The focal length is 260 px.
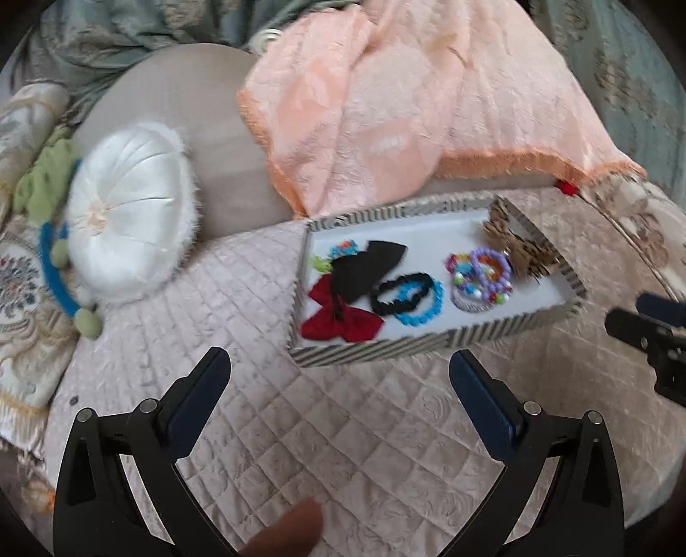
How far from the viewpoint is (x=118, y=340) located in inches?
13.10

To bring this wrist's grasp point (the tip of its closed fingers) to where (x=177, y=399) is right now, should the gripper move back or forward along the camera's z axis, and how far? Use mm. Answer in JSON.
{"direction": "back", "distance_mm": 62}

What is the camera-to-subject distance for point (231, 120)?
41.2cm

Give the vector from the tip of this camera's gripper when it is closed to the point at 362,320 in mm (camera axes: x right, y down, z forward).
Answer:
(24, 5, 136)

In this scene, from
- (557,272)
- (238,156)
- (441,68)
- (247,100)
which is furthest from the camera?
(238,156)

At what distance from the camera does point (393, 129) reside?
39.1 centimetres

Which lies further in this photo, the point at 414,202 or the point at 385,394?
the point at 414,202

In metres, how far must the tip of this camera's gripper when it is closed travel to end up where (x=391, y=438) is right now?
0.11

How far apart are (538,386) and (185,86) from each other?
0.72 m

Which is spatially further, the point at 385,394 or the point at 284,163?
the point at 284,163

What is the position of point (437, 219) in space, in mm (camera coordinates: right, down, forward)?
(152, -96, 382)

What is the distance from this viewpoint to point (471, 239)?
1.130 ft

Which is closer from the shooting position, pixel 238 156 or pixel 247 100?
pixel 247 100

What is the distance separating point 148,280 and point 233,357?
0.856ft

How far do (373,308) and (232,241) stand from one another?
1.190 feet

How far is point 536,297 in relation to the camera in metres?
0.25

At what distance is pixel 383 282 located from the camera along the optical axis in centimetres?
30.2

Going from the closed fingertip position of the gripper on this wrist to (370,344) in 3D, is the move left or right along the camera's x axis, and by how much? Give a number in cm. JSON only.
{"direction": "right", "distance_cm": 2.7}

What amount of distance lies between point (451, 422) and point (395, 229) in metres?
0.29

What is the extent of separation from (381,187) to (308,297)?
0.25 meters

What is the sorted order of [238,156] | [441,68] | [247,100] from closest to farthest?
[441,68], [247,100], [238,156]

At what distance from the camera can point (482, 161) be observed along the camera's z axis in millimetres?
404

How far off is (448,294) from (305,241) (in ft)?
0.66

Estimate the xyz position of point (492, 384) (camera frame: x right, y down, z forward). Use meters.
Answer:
(0.055, 0.037, 0.079)

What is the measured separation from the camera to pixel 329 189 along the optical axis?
47.0 cm

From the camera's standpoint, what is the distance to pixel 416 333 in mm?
254

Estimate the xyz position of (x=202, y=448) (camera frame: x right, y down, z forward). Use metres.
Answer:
(-0.134, 0.163, 0.195)
